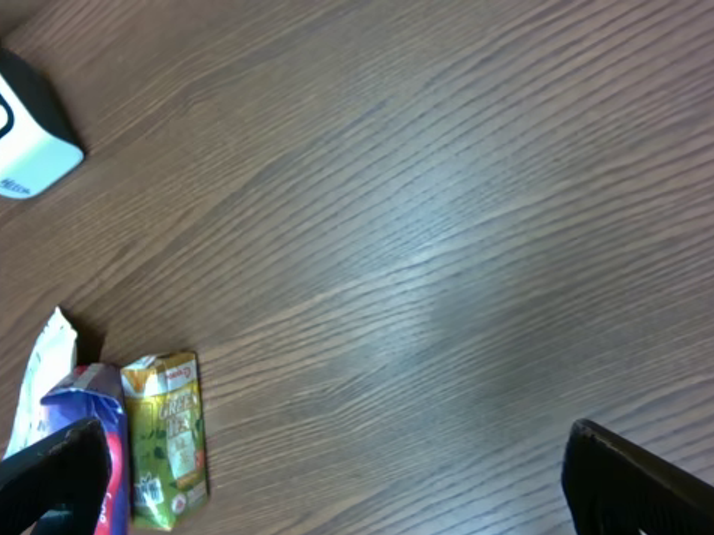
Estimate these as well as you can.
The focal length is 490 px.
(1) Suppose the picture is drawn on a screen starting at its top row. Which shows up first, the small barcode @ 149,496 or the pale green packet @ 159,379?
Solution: The pale green packet.
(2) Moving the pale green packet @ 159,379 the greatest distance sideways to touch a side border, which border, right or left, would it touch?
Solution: Right.
